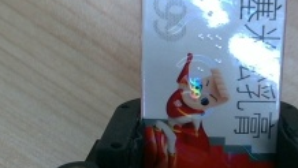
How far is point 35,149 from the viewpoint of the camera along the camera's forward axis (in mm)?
115

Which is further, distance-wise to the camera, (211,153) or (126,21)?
(126,21)

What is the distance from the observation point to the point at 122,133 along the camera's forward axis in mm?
78

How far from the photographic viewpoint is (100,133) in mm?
112

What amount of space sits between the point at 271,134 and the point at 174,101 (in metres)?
0.03

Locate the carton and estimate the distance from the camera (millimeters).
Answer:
(212, 41), 79 millimeters

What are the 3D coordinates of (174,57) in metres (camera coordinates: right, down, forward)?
(0.007, -0.007, 0.081)

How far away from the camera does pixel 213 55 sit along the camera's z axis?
3.13 inches

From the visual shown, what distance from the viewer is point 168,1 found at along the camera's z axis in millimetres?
80

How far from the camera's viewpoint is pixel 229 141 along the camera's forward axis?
0.265 ft

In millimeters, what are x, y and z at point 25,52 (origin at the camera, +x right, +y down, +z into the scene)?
(-44, -11, 112)

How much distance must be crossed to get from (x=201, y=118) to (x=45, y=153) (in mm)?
65

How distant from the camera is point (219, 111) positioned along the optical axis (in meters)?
0.08

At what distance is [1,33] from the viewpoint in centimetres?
11.3

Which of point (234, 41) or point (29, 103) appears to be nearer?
point (234, 41)

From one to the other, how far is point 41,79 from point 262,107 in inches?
3.08

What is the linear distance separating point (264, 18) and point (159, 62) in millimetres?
30

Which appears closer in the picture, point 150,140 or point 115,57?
point 150,140
